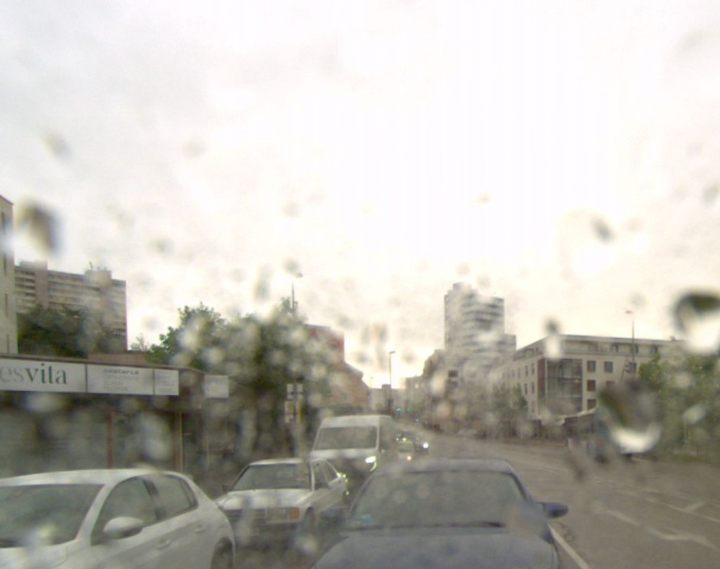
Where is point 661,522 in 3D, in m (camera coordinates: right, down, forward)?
(5.69, 4.32, 10.52)

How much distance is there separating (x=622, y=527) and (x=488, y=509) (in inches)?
265

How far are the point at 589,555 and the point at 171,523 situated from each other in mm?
5552

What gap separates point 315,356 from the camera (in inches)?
1921

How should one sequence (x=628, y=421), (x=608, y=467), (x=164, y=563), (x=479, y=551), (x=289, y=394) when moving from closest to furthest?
1. (x=479, y=551)
2. (x=164, y=563)
3. (x=608, y=467)
4. (x=628, y=421)
5. (x=289, y=394)

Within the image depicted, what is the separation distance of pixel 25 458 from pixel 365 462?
9.73 m

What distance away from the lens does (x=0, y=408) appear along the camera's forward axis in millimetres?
18972

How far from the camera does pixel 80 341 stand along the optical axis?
212ft

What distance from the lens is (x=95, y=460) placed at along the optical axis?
803 inches

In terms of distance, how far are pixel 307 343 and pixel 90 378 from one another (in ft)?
110

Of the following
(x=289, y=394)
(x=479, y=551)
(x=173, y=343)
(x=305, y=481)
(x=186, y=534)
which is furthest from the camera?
(x=173, y=343)

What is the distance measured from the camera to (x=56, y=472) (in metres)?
19.5

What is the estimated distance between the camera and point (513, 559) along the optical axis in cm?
370

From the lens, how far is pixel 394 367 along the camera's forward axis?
65467 mm

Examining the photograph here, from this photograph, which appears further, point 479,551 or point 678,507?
point 678,507

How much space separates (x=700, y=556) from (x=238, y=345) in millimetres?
41337

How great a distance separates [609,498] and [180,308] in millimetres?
39239

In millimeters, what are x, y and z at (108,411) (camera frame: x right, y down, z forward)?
(-7647, 4049, 20921)

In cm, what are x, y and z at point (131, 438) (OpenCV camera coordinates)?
(-775, 540, 2290)

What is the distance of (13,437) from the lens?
1900cm

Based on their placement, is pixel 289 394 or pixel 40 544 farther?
pixel 289 394

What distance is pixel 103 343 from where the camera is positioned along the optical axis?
247ft

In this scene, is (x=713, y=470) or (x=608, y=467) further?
(x=608, y=467)
